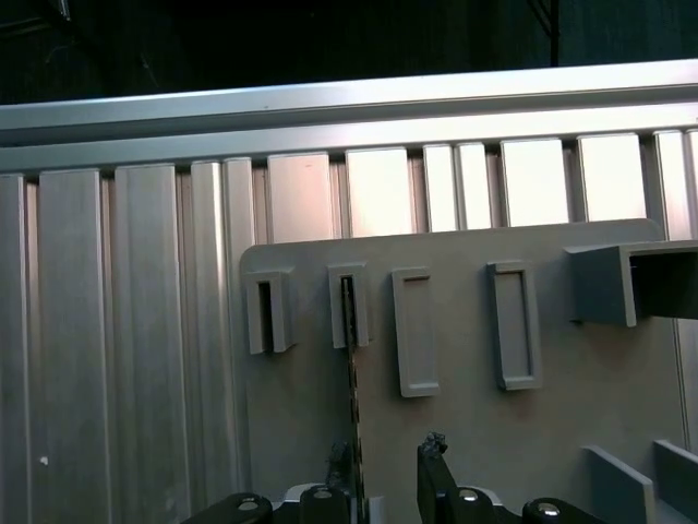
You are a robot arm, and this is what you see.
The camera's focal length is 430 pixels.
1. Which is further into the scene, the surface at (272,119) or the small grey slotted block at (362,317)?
the surface at (272,119)
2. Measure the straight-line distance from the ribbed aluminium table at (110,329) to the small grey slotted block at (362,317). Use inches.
5.0 in
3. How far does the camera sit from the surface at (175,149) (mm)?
218 mm
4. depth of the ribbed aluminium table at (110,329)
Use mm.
215 mm
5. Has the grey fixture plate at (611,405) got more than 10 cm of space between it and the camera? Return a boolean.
true
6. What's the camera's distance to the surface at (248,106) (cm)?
21.8 cm
